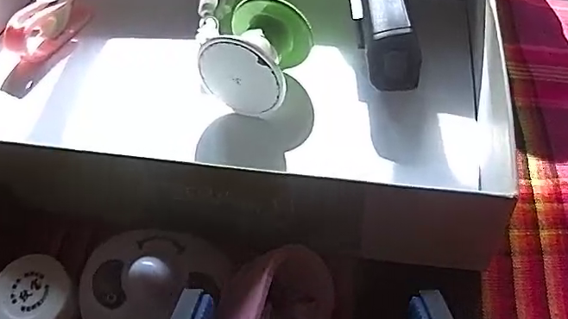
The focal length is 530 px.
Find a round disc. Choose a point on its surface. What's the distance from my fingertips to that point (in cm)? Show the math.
Where the fingertips would meet: pixel (309, 316), depth ≈ 12.9 cm
Round disc: pixel (278, 18), depth ≈ 18.7 cm
Ahead = object depth - fingertip depth = 18.7 - 12.9 = 5.8 cm
Right of the fingertips ≈ -1.1 cm
Down from the fingertips ≈ -9.2 cm
Straight-line distance = √(ahead² + right² + down²) = √(5.8² + (-1.1)² + (-9.2)²) = 10.9 cm
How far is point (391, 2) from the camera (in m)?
0.19
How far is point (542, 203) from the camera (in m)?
0.16
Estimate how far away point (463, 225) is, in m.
0.13
